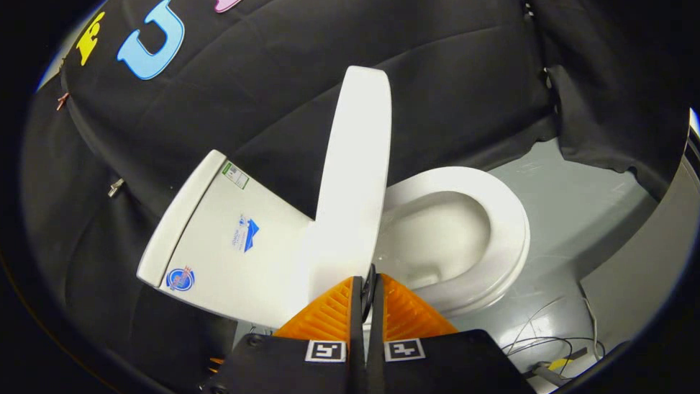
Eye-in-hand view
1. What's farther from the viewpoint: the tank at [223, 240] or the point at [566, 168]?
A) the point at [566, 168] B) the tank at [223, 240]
A)
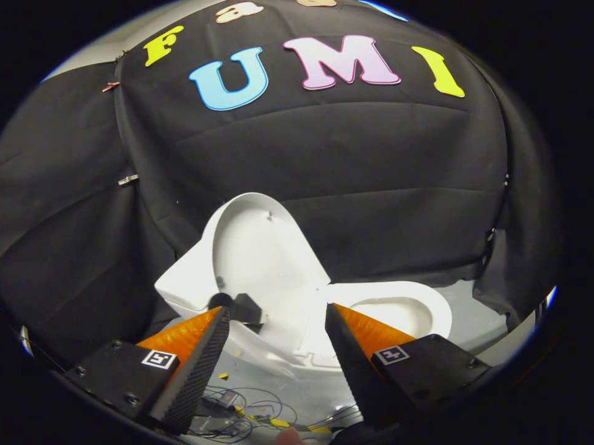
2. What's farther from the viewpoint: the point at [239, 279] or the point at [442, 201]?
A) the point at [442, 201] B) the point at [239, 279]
A)
